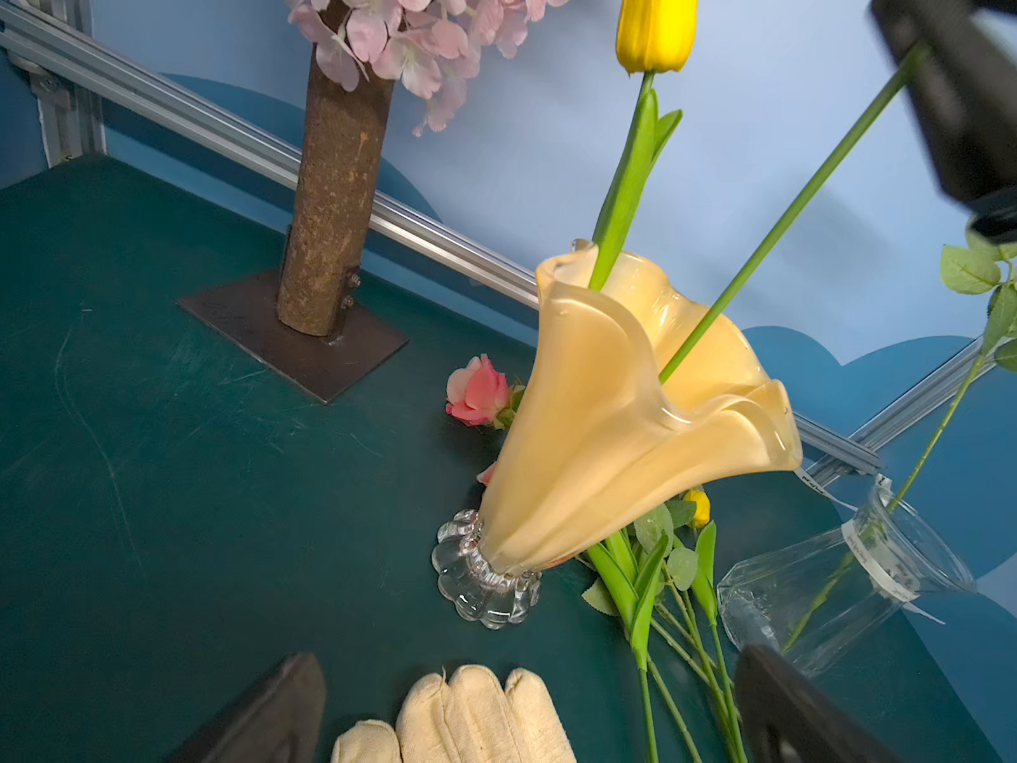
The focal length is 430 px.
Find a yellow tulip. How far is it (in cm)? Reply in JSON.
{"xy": [655, 38], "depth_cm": 17.8}
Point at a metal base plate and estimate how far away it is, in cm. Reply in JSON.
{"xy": [320, 364], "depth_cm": 36.2}
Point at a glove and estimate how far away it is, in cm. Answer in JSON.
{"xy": [468, 721], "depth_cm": 24.0}
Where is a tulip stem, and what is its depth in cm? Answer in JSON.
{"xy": [913, 59], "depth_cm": 14.4}
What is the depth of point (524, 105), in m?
0.450
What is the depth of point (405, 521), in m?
0.313
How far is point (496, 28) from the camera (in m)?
0.261
